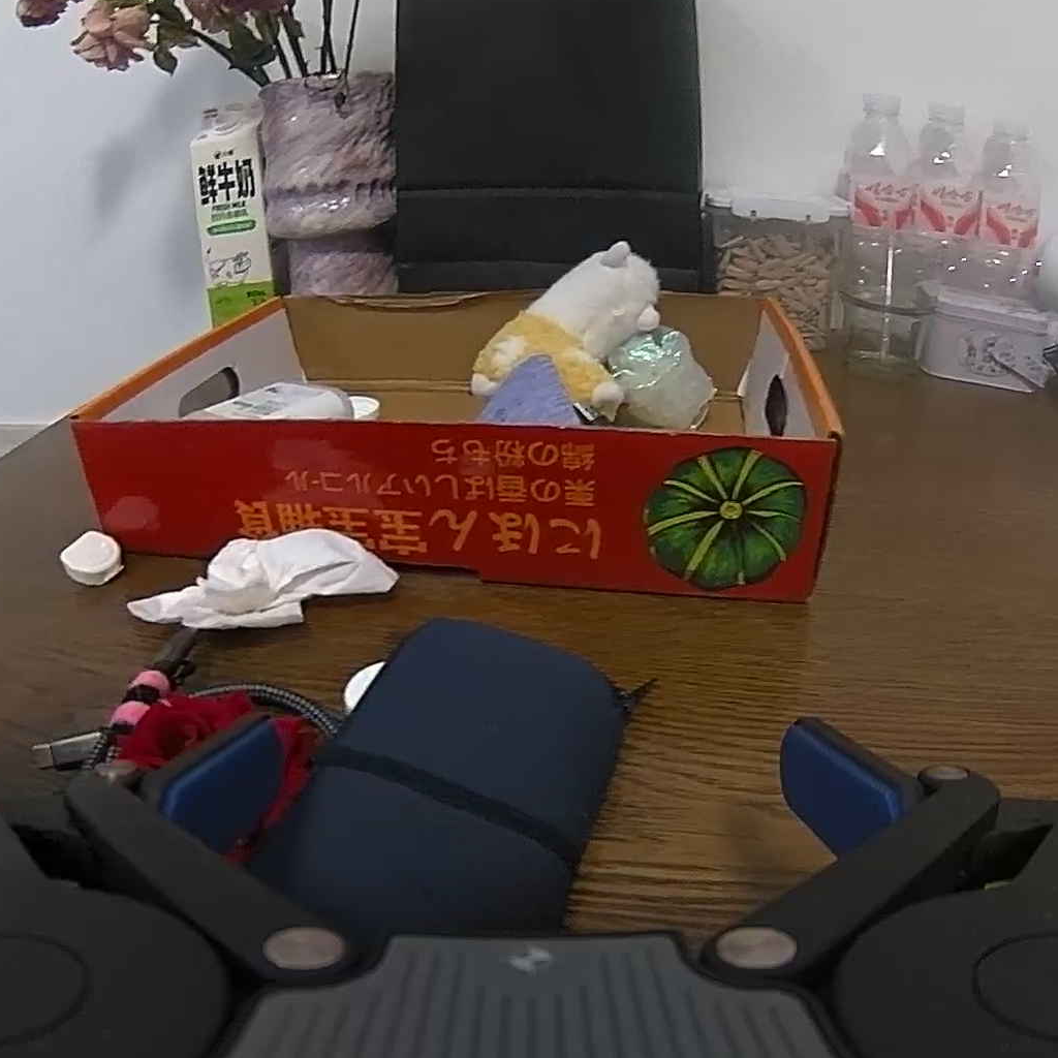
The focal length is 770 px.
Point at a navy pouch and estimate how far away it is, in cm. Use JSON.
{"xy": [448, 809], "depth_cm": 17.0}
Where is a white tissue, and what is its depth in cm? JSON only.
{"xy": [253, 586], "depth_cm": 27.6}
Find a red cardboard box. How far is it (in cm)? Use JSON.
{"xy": [718, 510], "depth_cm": 27.2}
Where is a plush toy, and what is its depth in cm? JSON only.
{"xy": [603, 301], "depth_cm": 40.3}
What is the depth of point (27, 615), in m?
0.297
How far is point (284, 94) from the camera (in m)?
0.556
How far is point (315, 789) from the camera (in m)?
0.167
